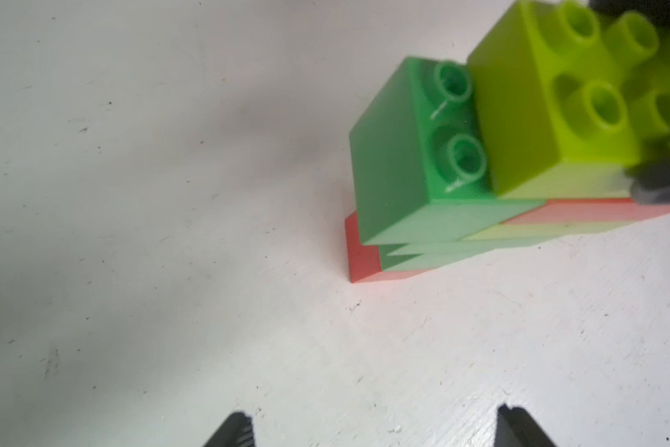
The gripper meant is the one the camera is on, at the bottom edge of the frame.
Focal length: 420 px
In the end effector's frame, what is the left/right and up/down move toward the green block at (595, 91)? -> right by 39 mm, up by 70 mm
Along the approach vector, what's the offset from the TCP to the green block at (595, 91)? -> approximately 13 mm
